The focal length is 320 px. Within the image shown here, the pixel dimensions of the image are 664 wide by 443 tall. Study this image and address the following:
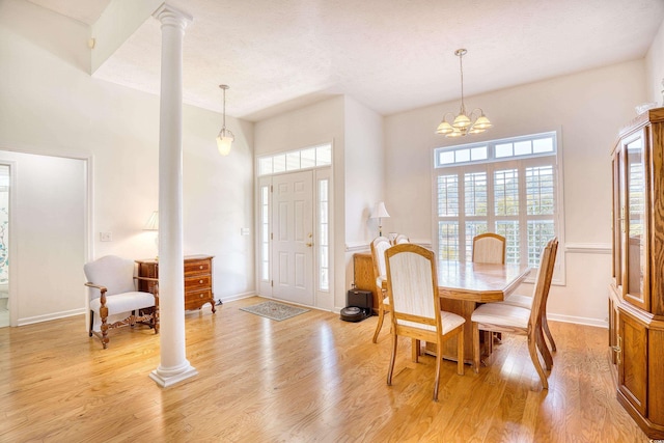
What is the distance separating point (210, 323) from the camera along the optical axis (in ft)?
13.4

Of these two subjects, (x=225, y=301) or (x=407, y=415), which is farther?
(x=225, y=301)

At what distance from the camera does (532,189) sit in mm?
4145

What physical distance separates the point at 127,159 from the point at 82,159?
1.56 ft

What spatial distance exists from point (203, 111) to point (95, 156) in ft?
5.36

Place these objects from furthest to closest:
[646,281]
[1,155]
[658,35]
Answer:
[1,155] → [658,35] → [646,281]

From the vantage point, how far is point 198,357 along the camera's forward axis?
3020 millimetres

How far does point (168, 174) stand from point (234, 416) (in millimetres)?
1858

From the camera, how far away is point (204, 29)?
9.72 feet

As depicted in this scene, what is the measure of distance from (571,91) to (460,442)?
13.6 ft

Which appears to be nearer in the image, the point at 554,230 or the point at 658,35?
the point at 658,35

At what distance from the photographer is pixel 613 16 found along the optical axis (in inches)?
111

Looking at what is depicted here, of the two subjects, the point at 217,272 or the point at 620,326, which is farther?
the point at 217,272

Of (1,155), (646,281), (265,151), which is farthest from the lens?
(265,151)

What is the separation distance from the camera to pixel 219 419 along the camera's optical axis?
2.07 meters

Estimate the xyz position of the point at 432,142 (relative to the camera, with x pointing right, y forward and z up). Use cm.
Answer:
(153, 492, 121)

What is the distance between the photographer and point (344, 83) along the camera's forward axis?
4.16 meters

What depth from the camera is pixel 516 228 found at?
4262mm

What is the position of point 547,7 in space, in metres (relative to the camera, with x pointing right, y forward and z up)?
(1.80, 2.69, 1.79)

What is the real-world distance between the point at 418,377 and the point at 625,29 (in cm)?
370

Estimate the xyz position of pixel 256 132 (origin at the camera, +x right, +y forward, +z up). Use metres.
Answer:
(-1.32, 5.66, 1.57)

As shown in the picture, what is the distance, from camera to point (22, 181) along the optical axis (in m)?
4.13

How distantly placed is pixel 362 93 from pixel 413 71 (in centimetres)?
86
